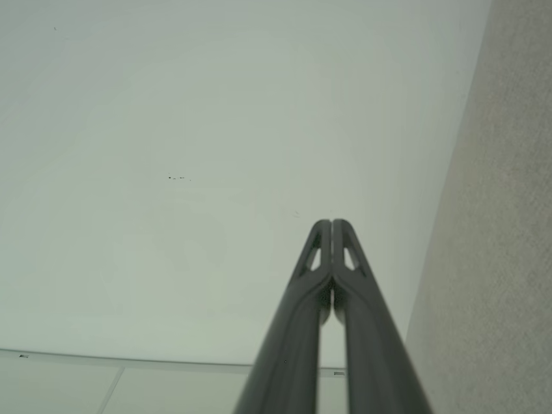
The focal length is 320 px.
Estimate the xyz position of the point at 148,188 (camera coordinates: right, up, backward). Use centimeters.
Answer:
(-22.9, 3.4, -62.0)

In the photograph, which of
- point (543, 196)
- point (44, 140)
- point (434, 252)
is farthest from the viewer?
point (44, 140)

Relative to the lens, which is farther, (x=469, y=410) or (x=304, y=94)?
(x=304, y=94)

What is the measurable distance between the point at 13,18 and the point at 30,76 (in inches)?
3.29

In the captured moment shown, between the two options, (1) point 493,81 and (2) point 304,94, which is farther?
(2) point 304,94

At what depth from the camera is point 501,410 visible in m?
0.21

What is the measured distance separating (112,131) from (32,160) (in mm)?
171

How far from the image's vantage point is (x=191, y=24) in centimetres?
48.4

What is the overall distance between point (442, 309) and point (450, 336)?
0.117ft

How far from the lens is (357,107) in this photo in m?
0.49

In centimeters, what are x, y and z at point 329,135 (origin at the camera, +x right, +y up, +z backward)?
(8.6, 11.9, -51.7)

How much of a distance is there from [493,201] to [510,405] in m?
0.16

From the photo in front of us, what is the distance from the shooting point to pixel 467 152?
290 mm

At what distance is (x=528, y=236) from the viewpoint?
0.18 meters

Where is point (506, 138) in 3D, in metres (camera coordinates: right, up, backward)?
(0.172, 0.052, -0.214)

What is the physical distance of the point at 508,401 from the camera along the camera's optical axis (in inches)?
8.10

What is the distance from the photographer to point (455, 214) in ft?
1.03

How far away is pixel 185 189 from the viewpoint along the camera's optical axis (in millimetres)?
612

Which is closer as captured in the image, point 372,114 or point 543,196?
point 543,196

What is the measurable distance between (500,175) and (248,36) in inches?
15.75

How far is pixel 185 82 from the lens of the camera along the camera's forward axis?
523 millimetres

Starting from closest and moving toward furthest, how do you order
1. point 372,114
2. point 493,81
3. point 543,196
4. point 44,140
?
1. point 543,196
2. point 493,81
3. point 372,114
4. point 44,140

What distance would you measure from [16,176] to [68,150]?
130mm
